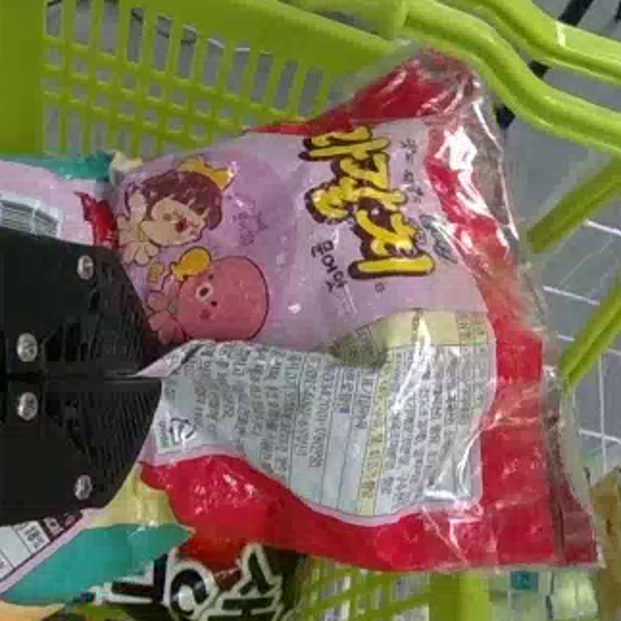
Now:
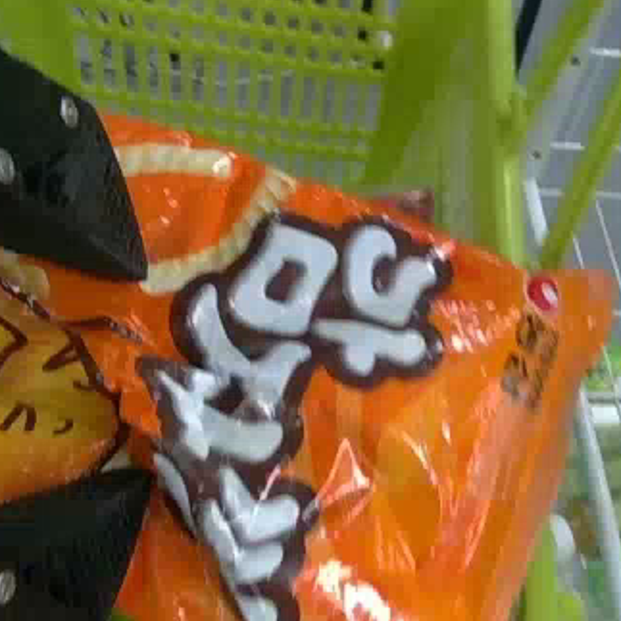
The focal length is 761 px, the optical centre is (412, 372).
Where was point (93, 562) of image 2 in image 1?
on the gripper
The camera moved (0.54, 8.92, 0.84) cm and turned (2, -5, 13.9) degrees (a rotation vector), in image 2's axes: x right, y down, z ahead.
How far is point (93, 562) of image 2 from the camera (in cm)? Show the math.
Same point in image 1: it moves with the camera, so can't triangulate
Depth by eye: about 14.9 cm
